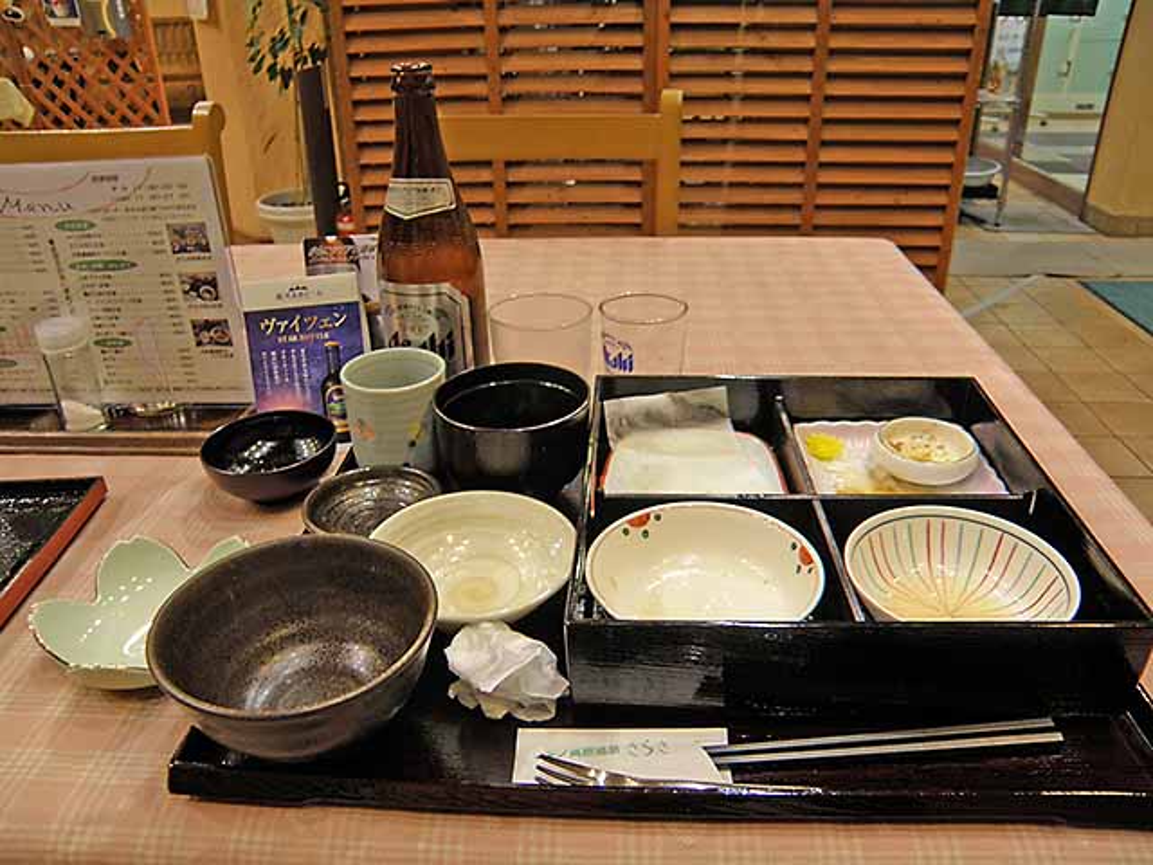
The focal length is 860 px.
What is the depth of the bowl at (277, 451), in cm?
57.8
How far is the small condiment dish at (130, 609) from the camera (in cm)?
43.9
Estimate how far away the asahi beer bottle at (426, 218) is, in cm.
58.3
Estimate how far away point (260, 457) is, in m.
0.559
